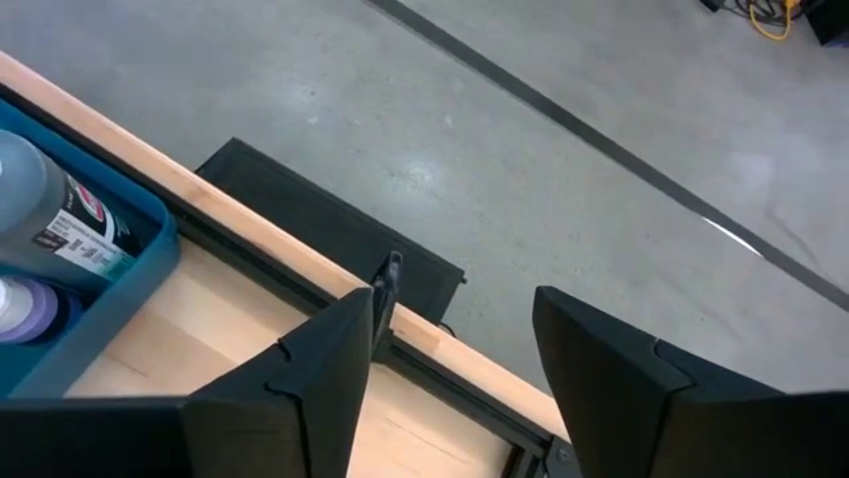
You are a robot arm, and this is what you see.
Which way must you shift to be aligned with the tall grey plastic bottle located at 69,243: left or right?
left
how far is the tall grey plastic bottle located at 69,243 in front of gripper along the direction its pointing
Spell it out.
nine centimetres
